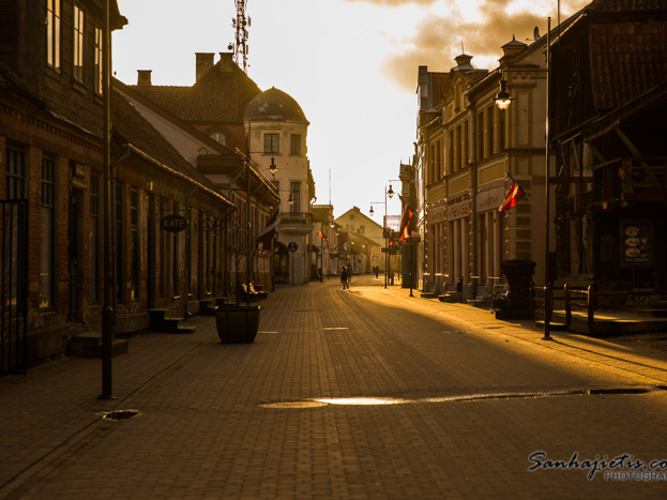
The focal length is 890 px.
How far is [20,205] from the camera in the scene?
41.6 feet

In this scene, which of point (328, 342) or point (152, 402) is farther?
point (328, 342)

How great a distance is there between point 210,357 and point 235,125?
5227 cm

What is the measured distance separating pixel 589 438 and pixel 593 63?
20203 millimetres

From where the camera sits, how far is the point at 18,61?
1428 centimetres

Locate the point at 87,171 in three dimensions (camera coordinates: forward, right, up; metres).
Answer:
(17.38, -4.81, 1.52)

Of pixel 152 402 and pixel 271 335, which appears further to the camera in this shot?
pixel 271 335

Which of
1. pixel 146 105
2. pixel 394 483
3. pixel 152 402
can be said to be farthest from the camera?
pixel 146 105

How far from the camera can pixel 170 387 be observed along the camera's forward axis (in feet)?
40.2

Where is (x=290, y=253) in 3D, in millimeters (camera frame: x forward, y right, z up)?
(74369, -3574, -268)

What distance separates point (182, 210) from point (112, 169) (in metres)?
8.70

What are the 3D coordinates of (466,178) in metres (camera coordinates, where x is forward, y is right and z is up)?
(40.04, 5.96, 3.22)

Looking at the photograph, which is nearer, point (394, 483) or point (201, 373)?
point (394, 483)

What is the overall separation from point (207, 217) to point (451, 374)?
17.8 m

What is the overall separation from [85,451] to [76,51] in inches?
433

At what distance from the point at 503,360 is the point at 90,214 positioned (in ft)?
28.0

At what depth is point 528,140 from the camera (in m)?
33.2

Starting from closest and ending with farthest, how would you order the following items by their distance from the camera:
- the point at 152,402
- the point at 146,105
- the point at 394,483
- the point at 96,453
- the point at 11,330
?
the point at 394,483 < the point at 96,453 < the point at 152,402 < the point at 11,330 < the point at 146,105

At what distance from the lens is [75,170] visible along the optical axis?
16538 mm

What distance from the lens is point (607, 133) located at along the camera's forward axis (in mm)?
25061

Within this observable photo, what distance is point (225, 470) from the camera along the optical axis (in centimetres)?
714

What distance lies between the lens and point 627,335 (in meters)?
19.6

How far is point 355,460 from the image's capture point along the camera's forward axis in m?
7.48
